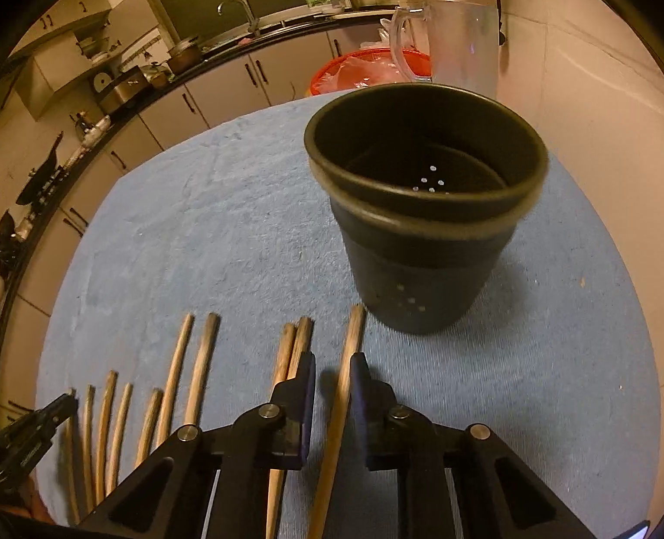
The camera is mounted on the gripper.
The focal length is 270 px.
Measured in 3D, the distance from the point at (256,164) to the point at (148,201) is 17.2cm.
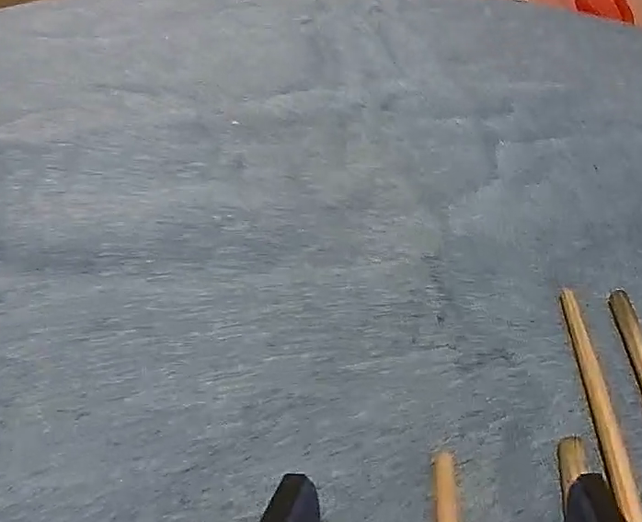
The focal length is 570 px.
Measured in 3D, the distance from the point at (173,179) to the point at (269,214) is 4.6cm.
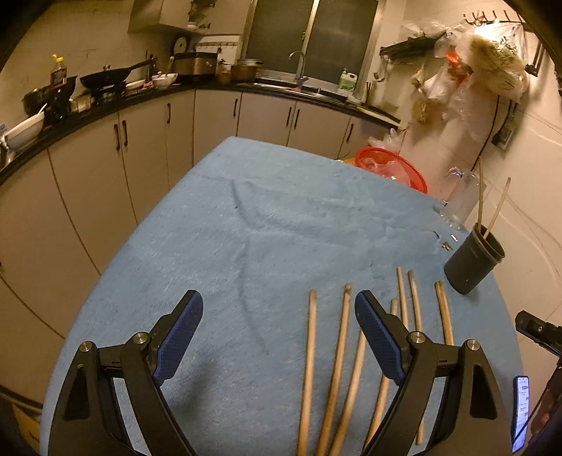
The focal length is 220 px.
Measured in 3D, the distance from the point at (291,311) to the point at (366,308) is 11.6cm.
